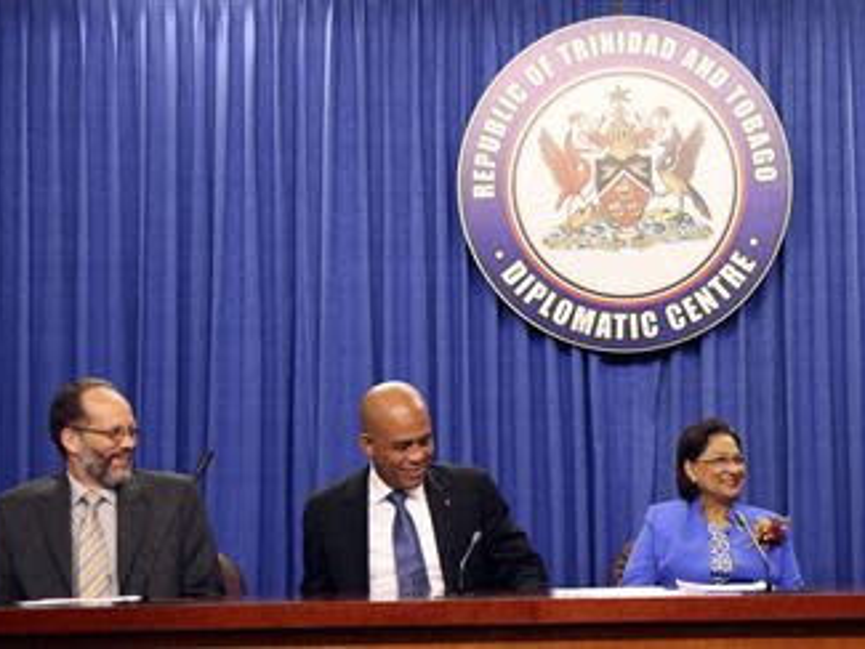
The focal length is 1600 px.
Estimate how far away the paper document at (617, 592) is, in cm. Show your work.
Edges: (549, 594), (681, 591)
Actual span ≈ 23.5 cm
Span in the image = √((681 − 549)² + (594 − 591)²) = 132 px
Distance from the camera = focal length × actual span ÷ span in the image = 1600 × 23.5 ÷ 132 = 284.8 cm
